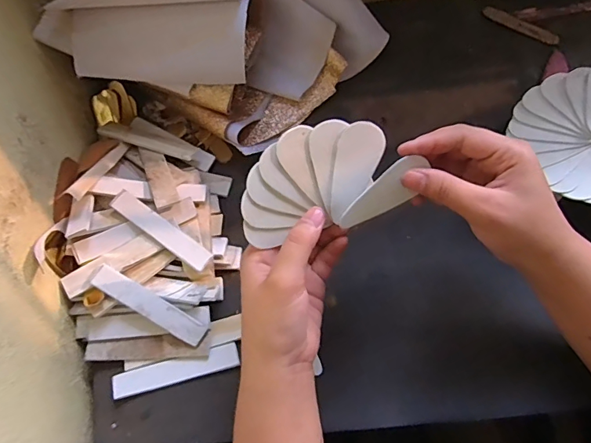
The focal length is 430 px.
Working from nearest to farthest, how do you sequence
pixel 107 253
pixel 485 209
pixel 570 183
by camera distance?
pixel 485 209 → pixel 570 183 → pixel 107 253

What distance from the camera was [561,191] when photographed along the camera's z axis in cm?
35.0

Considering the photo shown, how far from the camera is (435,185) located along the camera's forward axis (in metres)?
0.27

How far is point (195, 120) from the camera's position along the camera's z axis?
45.6 centimetres

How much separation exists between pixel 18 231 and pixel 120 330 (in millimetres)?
116

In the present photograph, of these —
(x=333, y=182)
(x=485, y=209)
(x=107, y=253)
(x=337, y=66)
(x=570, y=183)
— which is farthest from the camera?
(x=337, y=66)

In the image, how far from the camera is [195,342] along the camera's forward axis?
375 mm

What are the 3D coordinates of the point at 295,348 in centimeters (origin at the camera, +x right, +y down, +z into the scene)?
(0.0, 8.3, 28.4)

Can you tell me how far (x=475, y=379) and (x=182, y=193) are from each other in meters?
0.30

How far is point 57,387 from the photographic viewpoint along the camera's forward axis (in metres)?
0.37

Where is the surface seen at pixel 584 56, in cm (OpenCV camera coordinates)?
(30.7, -17.6, 44.3)

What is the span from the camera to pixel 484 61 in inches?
18.30

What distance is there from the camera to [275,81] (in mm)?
464

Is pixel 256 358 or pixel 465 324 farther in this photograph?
pixel 465 324

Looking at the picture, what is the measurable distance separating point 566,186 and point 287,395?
28.1cm

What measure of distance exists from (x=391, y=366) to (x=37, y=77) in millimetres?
405

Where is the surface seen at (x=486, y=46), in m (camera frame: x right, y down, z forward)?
(0.212, -0.194, 0.469)

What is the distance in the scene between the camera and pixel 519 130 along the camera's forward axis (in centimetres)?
38.7

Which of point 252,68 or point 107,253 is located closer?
point 107,253

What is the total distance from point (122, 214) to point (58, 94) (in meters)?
0.14

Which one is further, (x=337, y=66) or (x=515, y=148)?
(x=337, y=66)

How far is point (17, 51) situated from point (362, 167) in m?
0.31

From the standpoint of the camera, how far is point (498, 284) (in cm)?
35.8
